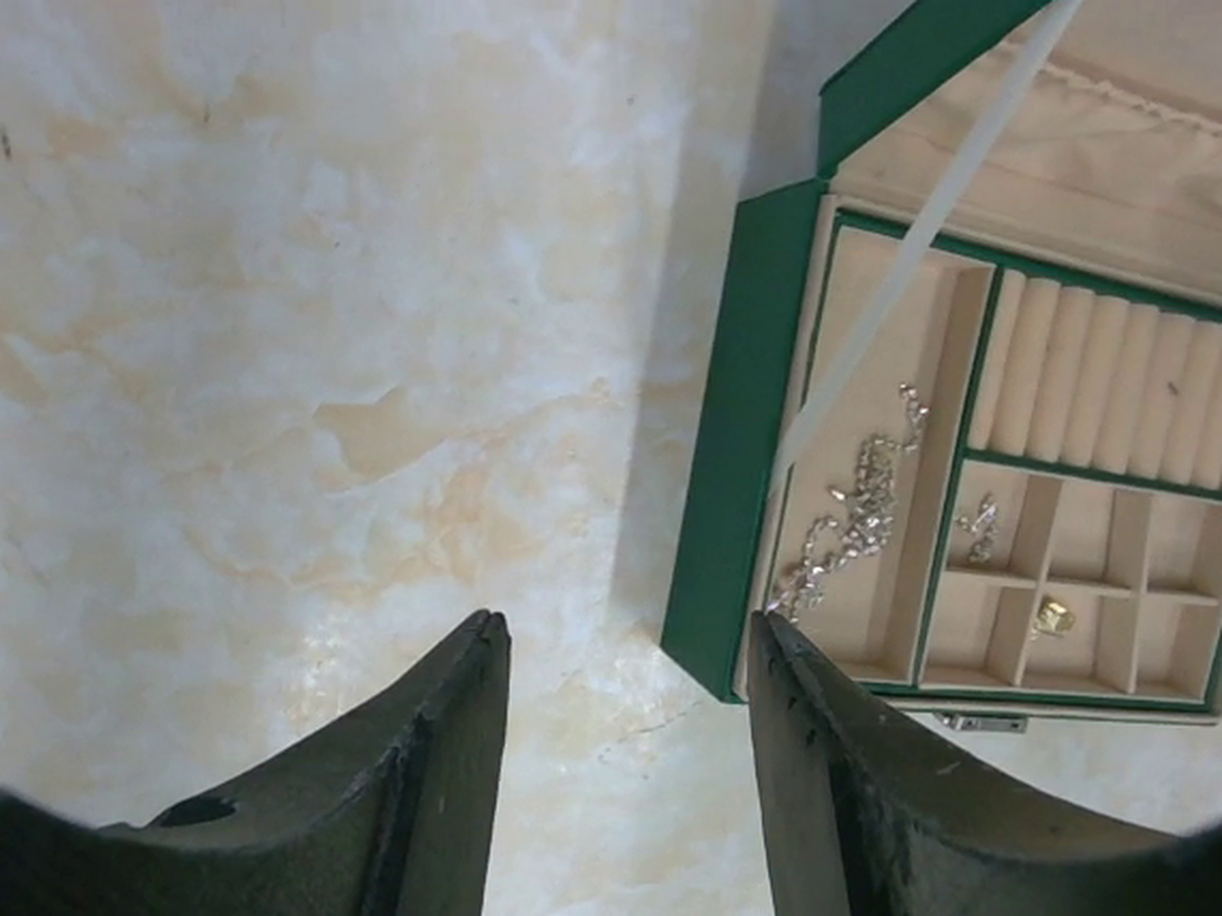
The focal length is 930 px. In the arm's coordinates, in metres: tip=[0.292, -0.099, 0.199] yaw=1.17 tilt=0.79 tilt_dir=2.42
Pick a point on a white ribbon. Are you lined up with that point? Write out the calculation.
White ribbon: at (925, 232)
Spot straight below the gripper: (468, 495)
Offset right in the picture ≈ 0.138 m
Offset up in the picture ≈ 0.087 m
Picture right, in the arm's axes = (cos(yaw), sin(yaw)) = (cos(1.17), sin(1.17)) = (0.390, 0.921)
Picture up, in the arm's axes = (-sin(yaw), cos(yaw)) = (-0.921, 0.390)
Move = offset right × picture right + offset up × picture up = 0.138 × (0.390, 0.921) + 0.087 × (-0.921, 0.390) = (-0.026, 0.161) m
Goal = tip + move = (0.292, -0.099) + (-0.026, 0.161) = (0.266, 0.062) m
Length of the move = √((-0.026)² + 0.161²) = 0.163 m
Lined up (within 0.02 m)? 0.163 ≥ 0.02, so no
